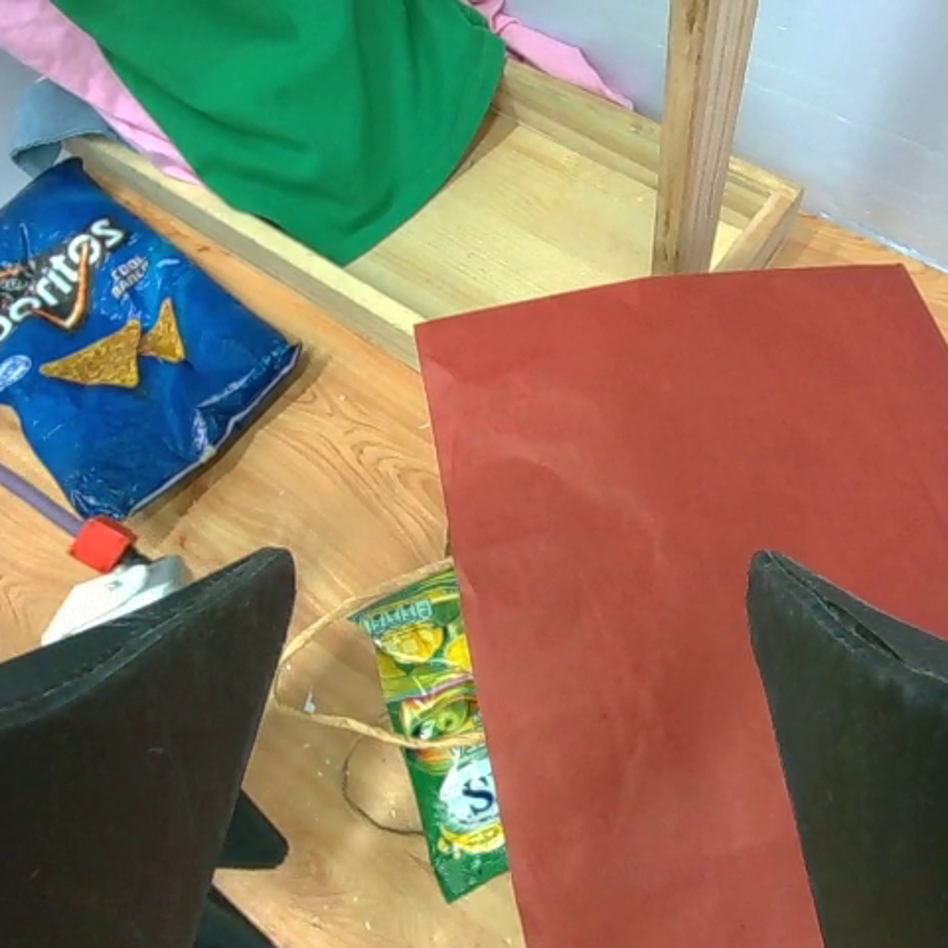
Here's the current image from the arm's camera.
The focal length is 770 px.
Q1. Which side of the gripper, right or left, faces away from the green packet near column 411, row 627 in the camera image?
A1. right

Q2. Trimming a strip off just one side edge, which side, left or right, would you crop to cut out the wooden post near column 710, row 30 but keep the green packet near column 411, row 627?
A2. right

